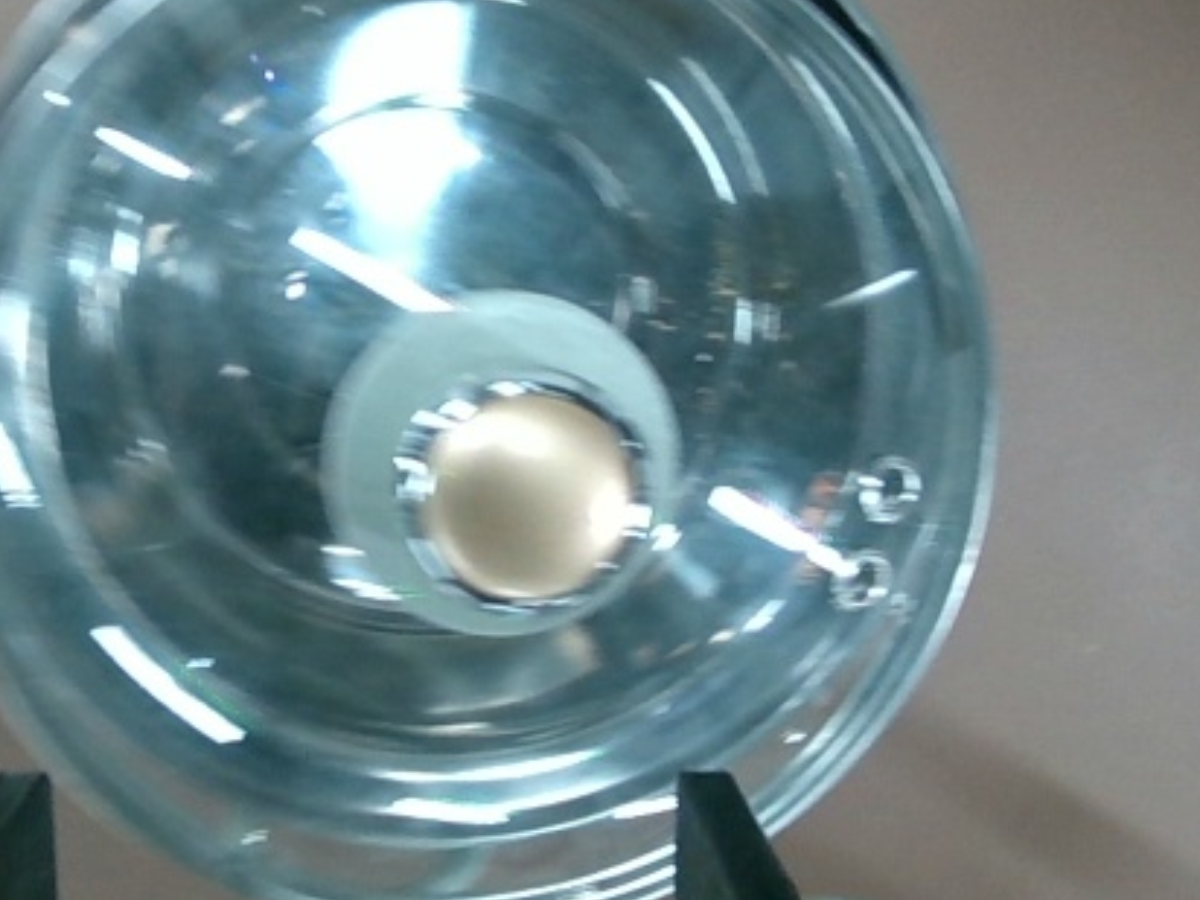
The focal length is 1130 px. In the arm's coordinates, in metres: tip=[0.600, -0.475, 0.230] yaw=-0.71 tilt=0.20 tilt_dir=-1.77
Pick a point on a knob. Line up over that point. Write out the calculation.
Knob: pixel (519, 490)
Where the gripper would land: (337, 378)
Gap right in the picture ≈ 0.029 m
Gap up in the picture ≈ 0.034 m, ignoring height (the point only appears below the landing spot because of the viewpoint)
Picture right, in the arm's axes = (cos(yaw), sin(yaw)) = (cos(-0.71), sin(-0.71)) = (0.758, -0.652)
Picture up, in the arm's axes = (-sin(yaw), cos(yaw)) = (0.652, 0.758)
Move = gap right · picture right + gap up · picture up = 0.029 · (0.758, -0.652) + 0.034 · (0.652, 0.758) = (0.044, 0.007) m
New position = tip + move = (0.600, -0.475) + (0.044, 0.007) = (0.644, -0.468) m
Length of the move = √(0.044² + 0.007²) = 0.045 m
Already lined up (within 0.02 m)? 0.045 ≥ 0.02, so no
